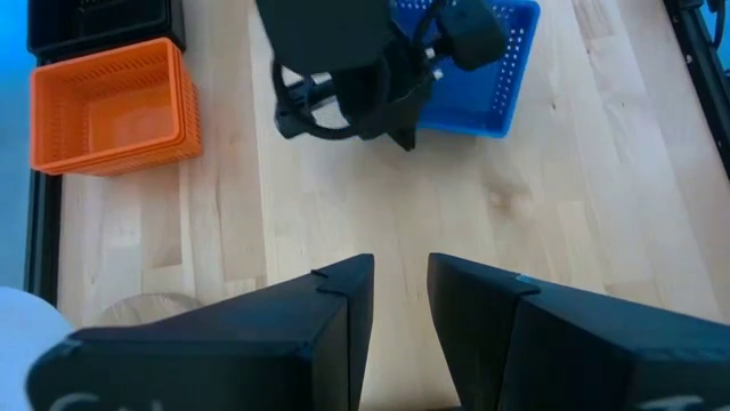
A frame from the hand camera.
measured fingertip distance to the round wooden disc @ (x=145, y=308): 34.5 cm
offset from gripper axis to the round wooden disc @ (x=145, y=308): 22.8 cm to the left and 15.8 cm down
